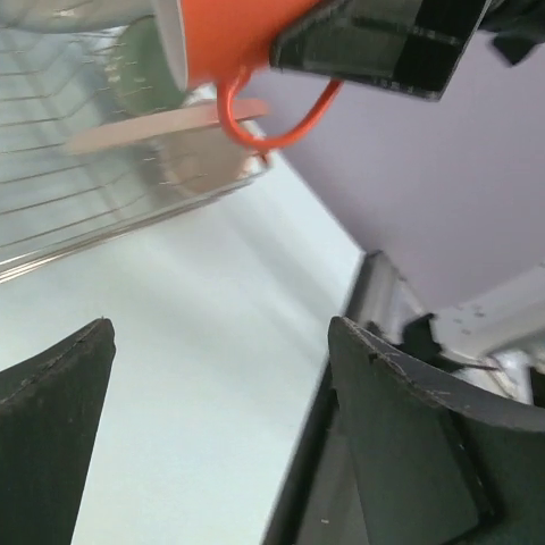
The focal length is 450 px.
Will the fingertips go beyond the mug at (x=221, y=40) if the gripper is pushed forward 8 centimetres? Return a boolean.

false

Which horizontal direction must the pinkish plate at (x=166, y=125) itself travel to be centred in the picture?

right

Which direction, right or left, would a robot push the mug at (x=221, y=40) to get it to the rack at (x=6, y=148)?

left

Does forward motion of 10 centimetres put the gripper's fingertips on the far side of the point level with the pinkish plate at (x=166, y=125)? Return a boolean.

false

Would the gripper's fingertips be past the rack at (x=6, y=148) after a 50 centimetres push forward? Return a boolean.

true

